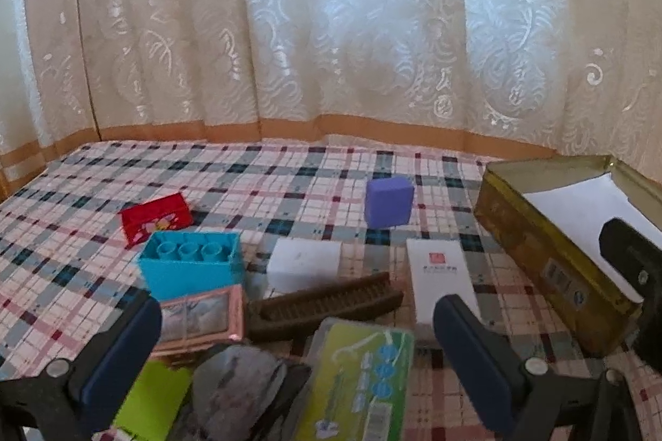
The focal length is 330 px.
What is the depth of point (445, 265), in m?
0.21
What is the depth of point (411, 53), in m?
0.35
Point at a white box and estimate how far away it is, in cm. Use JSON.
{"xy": [303, 264], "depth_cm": 21.4}
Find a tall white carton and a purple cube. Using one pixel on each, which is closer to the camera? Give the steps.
Tall white carton: pixel (440, 283), depth ≈ 20.0 cm
Purple cube: pixel (389, 202), depth ≈ 26.7 cm
Depths: 20.0 < 26.7
Closer to the camera: tall white carton
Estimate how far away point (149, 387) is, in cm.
12.5
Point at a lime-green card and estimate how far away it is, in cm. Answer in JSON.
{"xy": [153, 401], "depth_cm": 11.9}
